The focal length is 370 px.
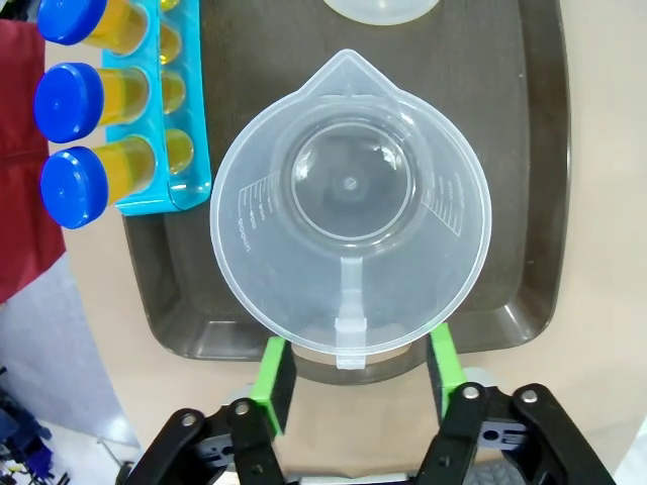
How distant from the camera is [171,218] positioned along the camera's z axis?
0.794ft

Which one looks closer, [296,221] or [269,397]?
[269,397]

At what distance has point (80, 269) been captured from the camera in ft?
0.868

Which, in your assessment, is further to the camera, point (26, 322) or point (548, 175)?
point (26, 322)

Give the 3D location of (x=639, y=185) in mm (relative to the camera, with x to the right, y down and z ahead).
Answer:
(251, -51, 215)

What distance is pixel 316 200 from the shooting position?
0.222 m

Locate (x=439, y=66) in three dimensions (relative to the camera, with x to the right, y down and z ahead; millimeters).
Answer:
(69, -113, 200)

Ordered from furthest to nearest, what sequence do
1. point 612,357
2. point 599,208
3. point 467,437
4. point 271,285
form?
1. point 612,357
2. point 599,208
3. point 271,285
4. point 467,437

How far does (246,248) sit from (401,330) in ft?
0.222

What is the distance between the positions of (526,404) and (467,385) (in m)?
0.019

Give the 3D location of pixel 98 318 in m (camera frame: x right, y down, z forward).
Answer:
(-0.204, 0.062, 0.280)

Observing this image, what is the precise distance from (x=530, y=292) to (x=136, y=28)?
293mm

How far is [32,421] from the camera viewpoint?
169.8 cm

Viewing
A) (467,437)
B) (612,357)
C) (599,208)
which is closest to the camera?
(467,437)

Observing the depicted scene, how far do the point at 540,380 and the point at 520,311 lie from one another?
3.70 inches

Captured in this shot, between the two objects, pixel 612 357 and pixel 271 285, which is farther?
pixel 612 357

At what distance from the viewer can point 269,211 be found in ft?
0.591

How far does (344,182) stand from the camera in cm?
21.9

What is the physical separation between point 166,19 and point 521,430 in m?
0.245

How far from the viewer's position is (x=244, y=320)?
26.5 centimetres

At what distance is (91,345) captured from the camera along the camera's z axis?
1.424 metres

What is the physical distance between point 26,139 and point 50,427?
8.157 ft

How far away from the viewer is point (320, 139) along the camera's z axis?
0.694ft
